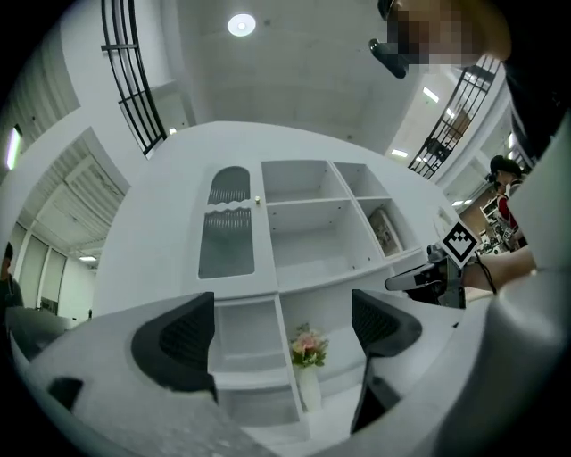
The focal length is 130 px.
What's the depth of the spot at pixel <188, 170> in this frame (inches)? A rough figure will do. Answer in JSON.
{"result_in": 40}

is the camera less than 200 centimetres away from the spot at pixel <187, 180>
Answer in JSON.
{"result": true}

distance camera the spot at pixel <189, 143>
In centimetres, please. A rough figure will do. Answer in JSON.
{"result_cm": 132}

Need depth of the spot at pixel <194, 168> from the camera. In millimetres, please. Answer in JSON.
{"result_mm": 1032}

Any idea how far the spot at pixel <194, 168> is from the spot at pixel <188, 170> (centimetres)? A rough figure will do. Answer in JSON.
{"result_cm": 5}

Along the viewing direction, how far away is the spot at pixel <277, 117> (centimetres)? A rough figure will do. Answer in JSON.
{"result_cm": 378}

